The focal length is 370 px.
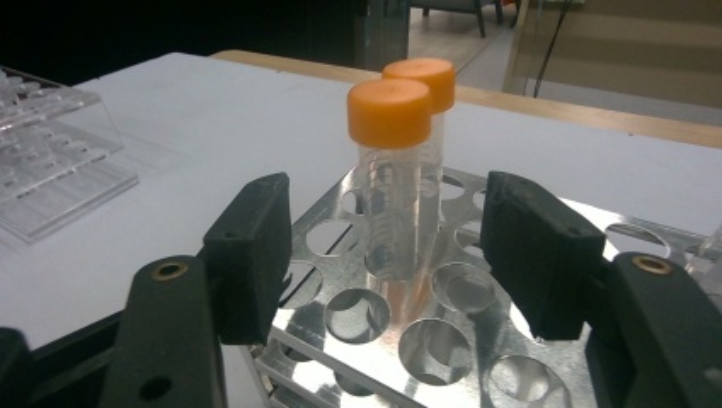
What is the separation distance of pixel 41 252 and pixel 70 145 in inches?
3.66

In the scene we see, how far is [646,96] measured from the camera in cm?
125.1

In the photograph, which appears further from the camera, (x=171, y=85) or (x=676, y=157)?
(x=171, y=85)

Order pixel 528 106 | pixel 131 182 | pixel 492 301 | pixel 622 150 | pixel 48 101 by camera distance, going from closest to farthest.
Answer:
pixel 492 301 → pixel 48 101 → pixel 131 182 → pixel 622 150 → pixel 528 106

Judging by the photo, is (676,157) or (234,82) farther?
(234,82)

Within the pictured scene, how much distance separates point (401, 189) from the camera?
0.098 m

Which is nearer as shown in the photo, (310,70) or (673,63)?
(310,70)

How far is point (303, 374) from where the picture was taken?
0.120 m

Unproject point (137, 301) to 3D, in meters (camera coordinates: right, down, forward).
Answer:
(-0.037, 0.016, 0.062)

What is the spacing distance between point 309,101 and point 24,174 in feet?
0.834

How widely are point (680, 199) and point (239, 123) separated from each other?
1.224ft

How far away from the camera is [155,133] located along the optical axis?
354mm

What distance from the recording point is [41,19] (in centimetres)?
73.0

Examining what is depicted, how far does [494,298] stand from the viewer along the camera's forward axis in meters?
0.093

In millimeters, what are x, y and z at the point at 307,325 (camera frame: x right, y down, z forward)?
(-15, 34, 104)

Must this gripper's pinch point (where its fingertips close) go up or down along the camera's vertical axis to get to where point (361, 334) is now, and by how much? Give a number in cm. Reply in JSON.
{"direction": "down", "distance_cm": 3.0}

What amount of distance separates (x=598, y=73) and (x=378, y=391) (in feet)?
5.050

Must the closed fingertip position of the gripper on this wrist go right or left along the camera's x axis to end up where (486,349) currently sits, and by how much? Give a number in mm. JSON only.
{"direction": "right", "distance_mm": 24}

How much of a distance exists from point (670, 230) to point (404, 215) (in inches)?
4.14

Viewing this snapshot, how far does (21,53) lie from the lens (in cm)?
70.8

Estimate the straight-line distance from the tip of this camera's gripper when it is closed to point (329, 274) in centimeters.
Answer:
2.5

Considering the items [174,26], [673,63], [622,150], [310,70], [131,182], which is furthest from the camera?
[673,63]

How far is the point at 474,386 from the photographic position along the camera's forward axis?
89 millimetres

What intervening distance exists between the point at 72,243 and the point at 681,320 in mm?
296

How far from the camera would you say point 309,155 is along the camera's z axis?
0.319m

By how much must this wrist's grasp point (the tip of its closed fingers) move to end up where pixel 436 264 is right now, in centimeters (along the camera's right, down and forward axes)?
(1.6, 1.3, 0.9)

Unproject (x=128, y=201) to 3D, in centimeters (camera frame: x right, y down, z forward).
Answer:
(-17.1, -0.2, 27.1)
